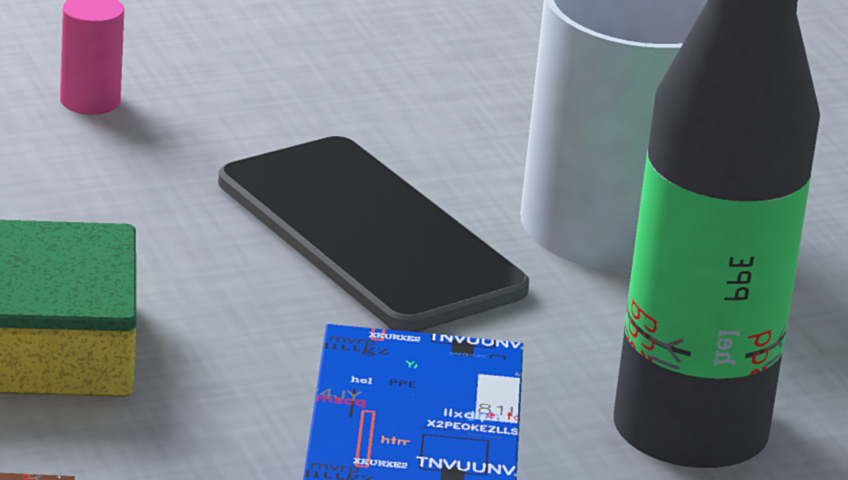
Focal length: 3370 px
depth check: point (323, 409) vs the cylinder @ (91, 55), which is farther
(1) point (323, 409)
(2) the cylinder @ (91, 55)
(2) the cylinder @ (91, 55)
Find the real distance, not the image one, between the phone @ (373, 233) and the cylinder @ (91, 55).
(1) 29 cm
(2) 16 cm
(2) 16 cm
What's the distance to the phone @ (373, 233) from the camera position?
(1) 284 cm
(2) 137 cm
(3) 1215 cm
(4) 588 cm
(2) 137 cm
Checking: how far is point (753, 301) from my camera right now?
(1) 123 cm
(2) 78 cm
(1) 123 cm
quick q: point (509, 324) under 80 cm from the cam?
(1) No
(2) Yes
(1) No
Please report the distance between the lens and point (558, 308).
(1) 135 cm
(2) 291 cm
(1) 135 cm
